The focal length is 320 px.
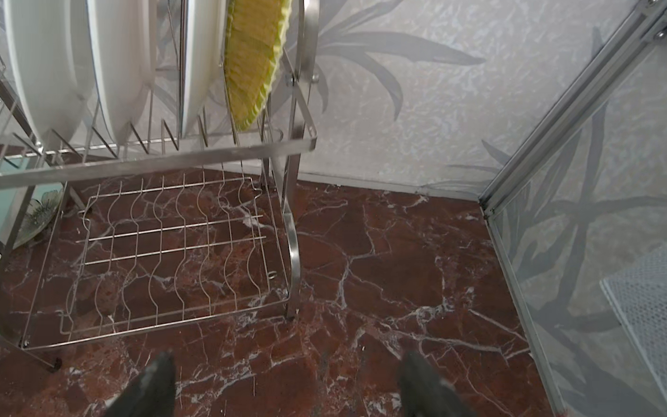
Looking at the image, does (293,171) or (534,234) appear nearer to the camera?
(293,171)

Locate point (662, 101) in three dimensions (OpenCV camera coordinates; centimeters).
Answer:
(38.8, -12.3, 44.5)

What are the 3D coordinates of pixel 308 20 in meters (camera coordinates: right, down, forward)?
(-0.019, -0.124, 0.217)

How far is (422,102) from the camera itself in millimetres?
548

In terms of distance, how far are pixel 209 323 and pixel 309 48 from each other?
375mm

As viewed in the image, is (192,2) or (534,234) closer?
(192,2)

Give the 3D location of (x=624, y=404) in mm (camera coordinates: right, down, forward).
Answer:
(347, 220, 469)

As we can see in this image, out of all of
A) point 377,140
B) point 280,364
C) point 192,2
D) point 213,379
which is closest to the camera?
point 192,2

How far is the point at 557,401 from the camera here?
502mm

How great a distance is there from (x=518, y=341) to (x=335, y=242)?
0.29m

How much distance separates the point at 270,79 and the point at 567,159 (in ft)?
1.77

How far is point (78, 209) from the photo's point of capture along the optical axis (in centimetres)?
49.1

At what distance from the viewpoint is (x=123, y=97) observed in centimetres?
17.7

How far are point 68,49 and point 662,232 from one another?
619 millimetres

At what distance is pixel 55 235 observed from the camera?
1.502 ft

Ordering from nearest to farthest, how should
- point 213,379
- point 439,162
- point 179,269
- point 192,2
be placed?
point 192,2 < point 213,379 < point 179,269 < point 439,162

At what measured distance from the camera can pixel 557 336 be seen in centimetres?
55.4

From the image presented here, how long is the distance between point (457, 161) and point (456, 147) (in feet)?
0.11

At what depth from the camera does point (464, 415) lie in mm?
76

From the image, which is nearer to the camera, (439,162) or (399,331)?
(399,331)

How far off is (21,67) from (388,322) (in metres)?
0.49

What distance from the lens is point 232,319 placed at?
0.45m

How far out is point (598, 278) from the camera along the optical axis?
0.51 meters
